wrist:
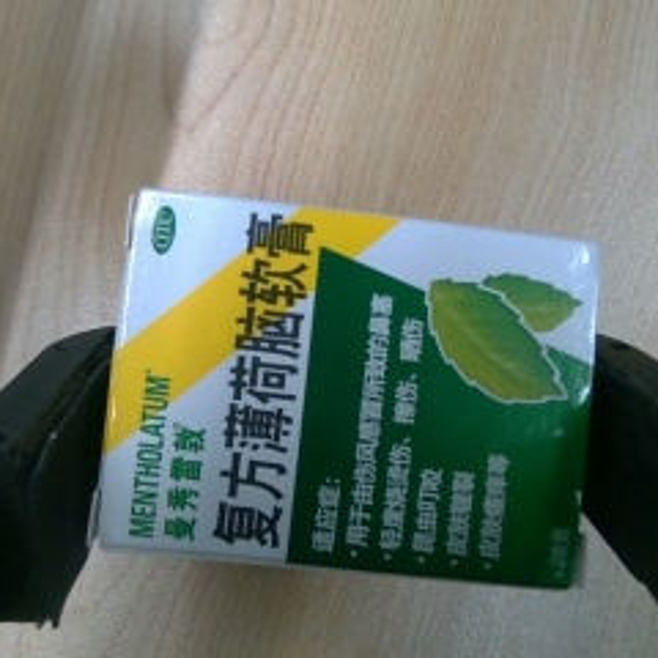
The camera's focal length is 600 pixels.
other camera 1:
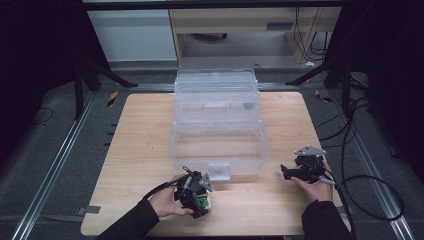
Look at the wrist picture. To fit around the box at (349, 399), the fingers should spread 2.2 in.
